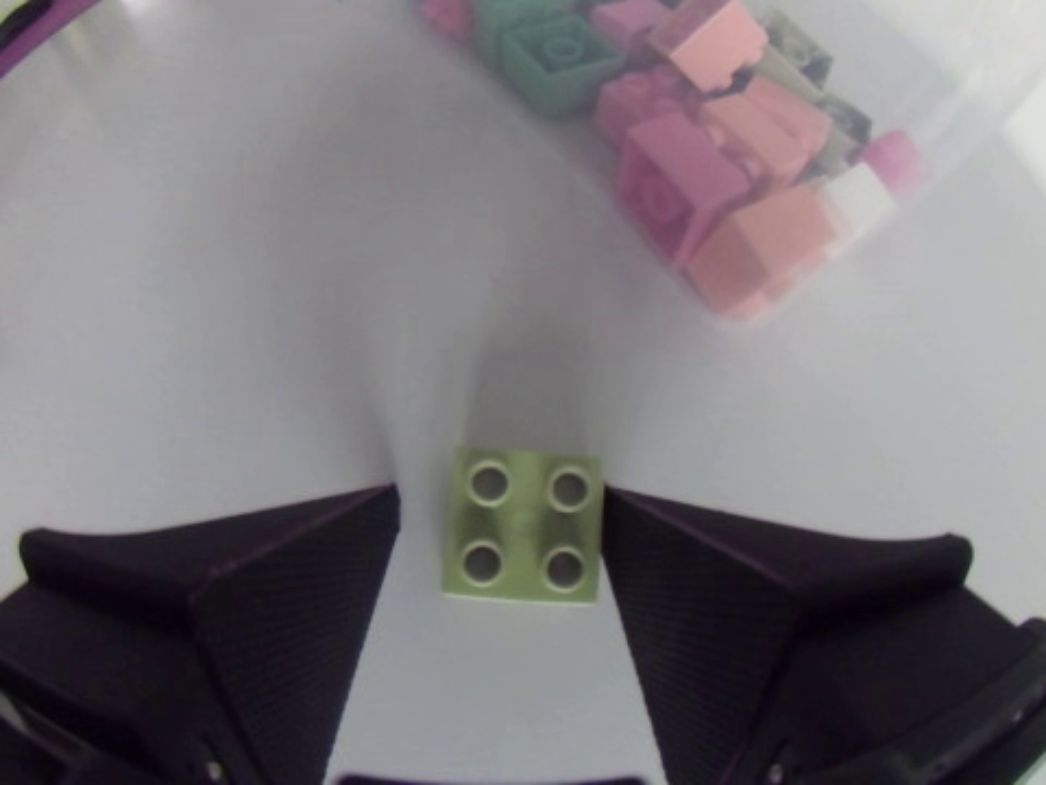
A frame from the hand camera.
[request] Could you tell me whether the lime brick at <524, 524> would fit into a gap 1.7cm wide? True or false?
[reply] False
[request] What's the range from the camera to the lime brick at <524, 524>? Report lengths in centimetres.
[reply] Maybe 9.5cm.
